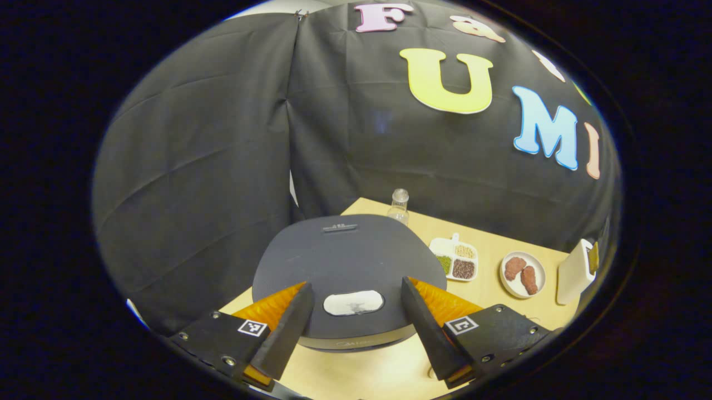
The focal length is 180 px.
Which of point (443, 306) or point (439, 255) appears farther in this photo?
point (439, 255)

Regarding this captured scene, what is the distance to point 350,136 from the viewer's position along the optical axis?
26.57 inches

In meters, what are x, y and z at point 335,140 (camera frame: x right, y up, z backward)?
(-0.088, 0.312, -0.713)

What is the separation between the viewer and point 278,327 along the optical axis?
2.78 inches

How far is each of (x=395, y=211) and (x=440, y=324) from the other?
41.4 cm

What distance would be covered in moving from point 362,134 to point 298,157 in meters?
0.342

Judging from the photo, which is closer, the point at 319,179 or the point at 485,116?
the point at 485,116

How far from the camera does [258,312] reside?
0.272ft

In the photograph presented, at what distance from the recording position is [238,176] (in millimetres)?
622

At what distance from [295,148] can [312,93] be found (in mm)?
305

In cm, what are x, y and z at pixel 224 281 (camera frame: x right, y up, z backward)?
(-69.0, -45.9, -65.2)

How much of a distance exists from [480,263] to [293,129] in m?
0.972

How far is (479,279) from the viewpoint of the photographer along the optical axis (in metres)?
0.385

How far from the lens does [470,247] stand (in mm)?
497

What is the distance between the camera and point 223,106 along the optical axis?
447 millimetres

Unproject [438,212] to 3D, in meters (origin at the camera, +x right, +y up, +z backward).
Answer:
(0.345, -0.036, -0.686)

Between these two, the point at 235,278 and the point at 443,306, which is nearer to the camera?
the point at 443,306

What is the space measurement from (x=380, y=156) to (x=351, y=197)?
27.4 cm

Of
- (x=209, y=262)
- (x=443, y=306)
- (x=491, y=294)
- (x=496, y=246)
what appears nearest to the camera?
(x=443, y=306)

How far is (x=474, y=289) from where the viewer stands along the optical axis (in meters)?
0.358

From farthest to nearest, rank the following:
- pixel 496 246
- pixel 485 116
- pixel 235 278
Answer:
1. pixel 235 278
2. pixel 496 246
3. pixel 485 116

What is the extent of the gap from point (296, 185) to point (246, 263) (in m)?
0.544

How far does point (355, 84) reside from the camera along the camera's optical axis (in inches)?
21.28
